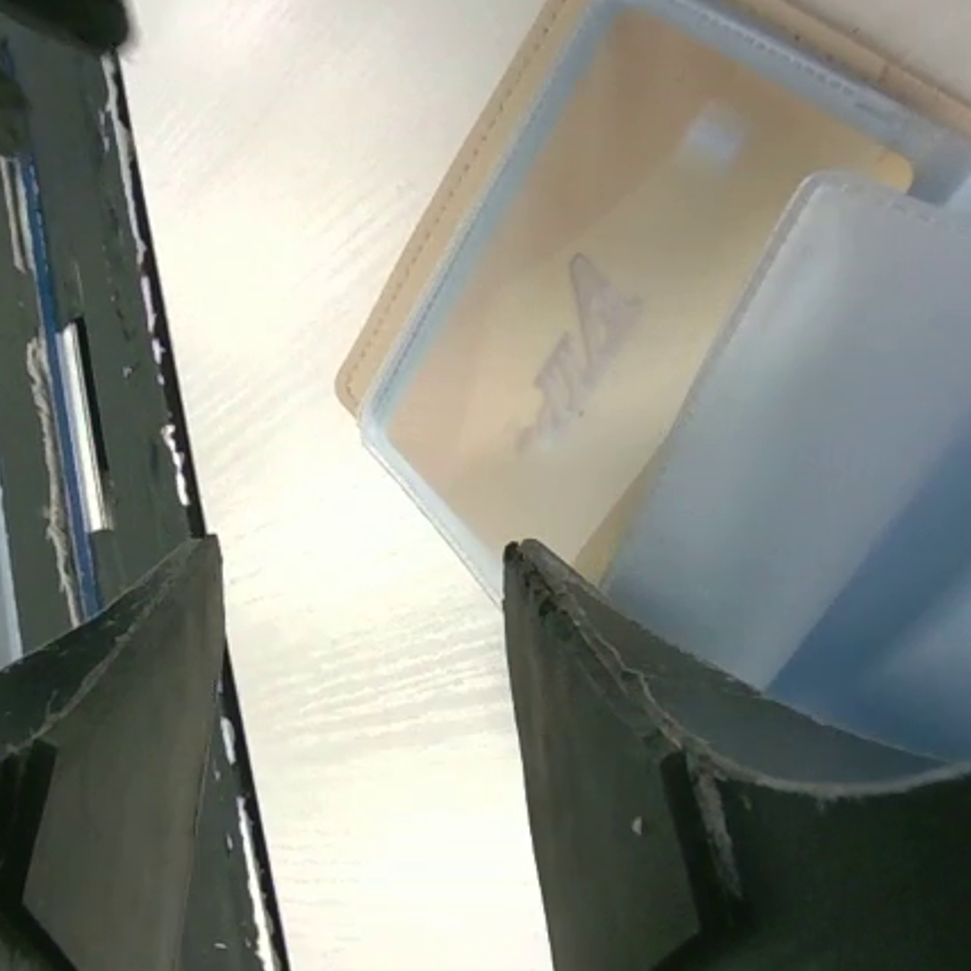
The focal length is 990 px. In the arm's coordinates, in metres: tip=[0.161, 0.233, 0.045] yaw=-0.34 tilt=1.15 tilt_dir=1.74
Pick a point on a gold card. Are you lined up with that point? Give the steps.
Gold card: at (540, 399)
Where the gripper would land if it went straight down: (528, 545)
Error right in the image ≈ 0.009 m
Error up in the image ≈ 0.025 m
Image right, in the arm's axes = (cos(yaw), sin(yaw)) = (cos(-0.34), sin(-0.34)) = (0.943, -0.333)
Image up, in the arm's axes = (-sin(yaw), cos(yaw)) = (0.333, 0.943)
Move = error right * image right + error up * image up = 0.009 * (0.943, -0.333) + 0.025 * (0.333, 0.943) = (0.017, 0.021) m
New position = tip + move = (0.161, 0.233) + (0.017, 0.021) = (0.178, 0.254) m
Distance to move = sqrt(0.017^2 + 0.021^2) = 0.027 m
Lined up (within 0.02 m)? 0.027 >= 0.02, so no
